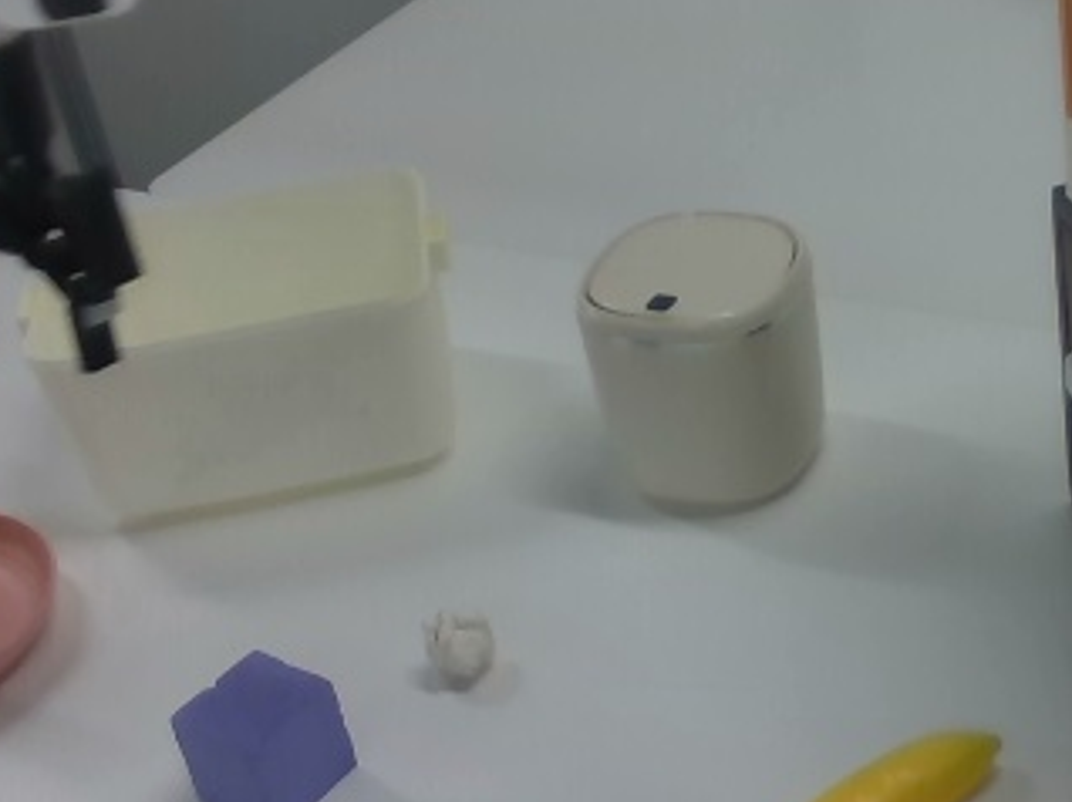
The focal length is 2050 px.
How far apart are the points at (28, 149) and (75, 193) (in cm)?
3.6
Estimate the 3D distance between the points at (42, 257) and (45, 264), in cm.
0.4
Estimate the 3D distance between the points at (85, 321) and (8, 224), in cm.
5.9
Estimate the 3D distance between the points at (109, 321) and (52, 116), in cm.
10.4
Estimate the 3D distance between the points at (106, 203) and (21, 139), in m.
0.049
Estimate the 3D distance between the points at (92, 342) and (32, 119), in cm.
11.3
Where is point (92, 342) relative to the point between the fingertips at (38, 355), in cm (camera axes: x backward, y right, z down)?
3.6, 3.9, -0.6
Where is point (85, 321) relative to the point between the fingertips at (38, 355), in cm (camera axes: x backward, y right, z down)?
4.0, 3.7, -1.6
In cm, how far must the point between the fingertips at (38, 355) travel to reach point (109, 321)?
6.1
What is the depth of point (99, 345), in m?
1.016
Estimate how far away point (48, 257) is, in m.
0.999
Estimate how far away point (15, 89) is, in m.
0.975
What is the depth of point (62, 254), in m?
1.005
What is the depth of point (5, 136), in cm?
97.5
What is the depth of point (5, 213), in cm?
99.6
